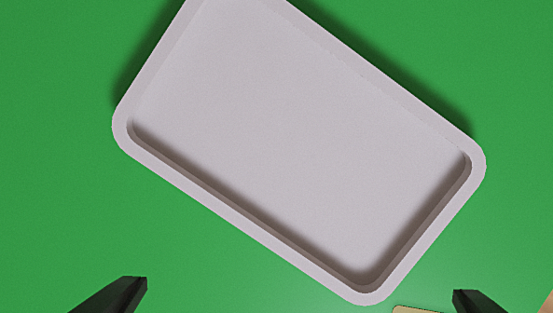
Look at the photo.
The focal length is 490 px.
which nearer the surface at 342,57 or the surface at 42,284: The surface at 342,57
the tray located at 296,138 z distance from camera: 247 millimeters
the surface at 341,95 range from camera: 242 millimeters
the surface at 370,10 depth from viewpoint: 236 millimeters
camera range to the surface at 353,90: 241 millimeters
